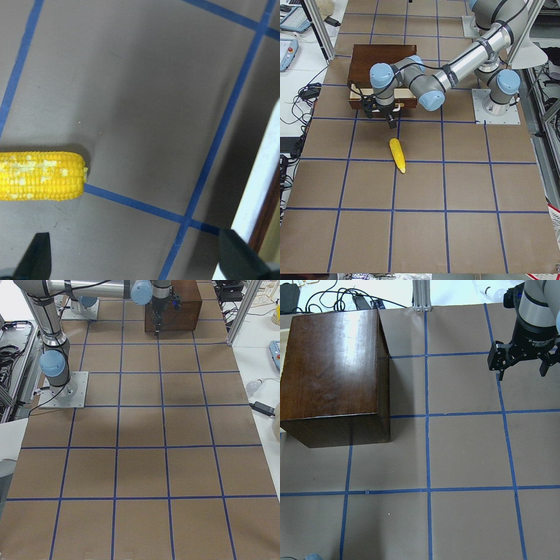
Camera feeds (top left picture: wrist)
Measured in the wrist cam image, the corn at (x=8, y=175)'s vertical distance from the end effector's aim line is 0.008 metres up.
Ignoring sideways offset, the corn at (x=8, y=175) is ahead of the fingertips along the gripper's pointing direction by 0.109 metres.
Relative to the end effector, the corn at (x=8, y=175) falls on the left.
